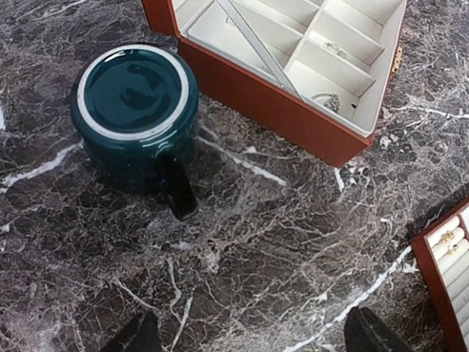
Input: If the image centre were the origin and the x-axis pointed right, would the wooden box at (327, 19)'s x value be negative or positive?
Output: positive
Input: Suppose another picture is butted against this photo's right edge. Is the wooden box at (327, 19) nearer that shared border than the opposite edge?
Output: yes
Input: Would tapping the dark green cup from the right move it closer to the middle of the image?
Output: no
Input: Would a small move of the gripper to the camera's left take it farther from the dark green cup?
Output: no
